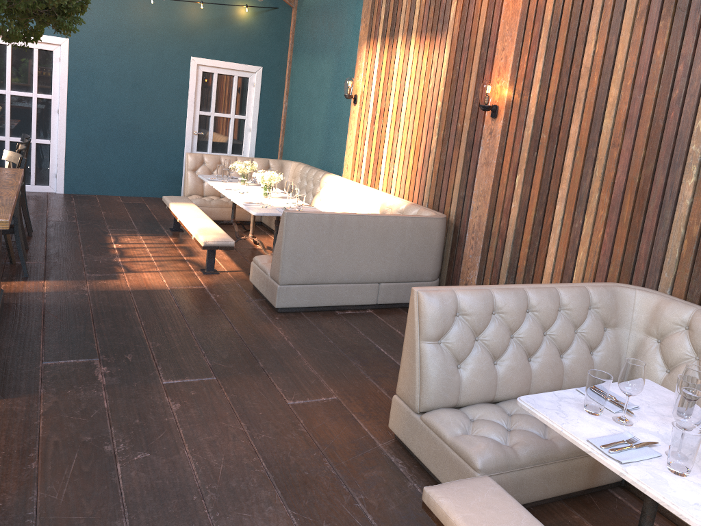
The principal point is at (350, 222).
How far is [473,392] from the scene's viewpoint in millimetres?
3134

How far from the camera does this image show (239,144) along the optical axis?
9951mm

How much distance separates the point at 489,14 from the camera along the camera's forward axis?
210 inches

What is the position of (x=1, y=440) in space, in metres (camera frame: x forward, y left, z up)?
(2.85, 1.64, -1.03)

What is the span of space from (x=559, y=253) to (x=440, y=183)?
1673 mm

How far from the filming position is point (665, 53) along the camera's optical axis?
381cm

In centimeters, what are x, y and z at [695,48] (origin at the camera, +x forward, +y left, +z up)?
(364, -208, 104)

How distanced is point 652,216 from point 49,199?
758 cm

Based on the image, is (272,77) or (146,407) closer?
(146,407)

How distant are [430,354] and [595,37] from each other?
8.82ft

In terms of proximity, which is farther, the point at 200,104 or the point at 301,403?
the point at 200,104

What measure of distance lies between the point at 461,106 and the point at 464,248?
1.33m

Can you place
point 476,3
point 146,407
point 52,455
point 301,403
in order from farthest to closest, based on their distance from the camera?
point 476,3
point 301,403
point 146,407
point 52,455

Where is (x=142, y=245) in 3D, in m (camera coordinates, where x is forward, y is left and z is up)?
(6.59, 2.26, -0.25)

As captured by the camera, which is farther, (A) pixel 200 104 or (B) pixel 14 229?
(A) pixel 200 104

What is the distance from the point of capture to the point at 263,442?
310 cm

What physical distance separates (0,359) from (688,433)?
3.60 m

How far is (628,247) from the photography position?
4.00m

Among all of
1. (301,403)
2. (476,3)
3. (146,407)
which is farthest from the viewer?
(476,3)

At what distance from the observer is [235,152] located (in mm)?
9945

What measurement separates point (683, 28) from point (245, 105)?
724cm

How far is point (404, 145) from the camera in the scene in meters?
6.56

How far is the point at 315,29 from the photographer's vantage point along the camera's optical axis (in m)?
9.02
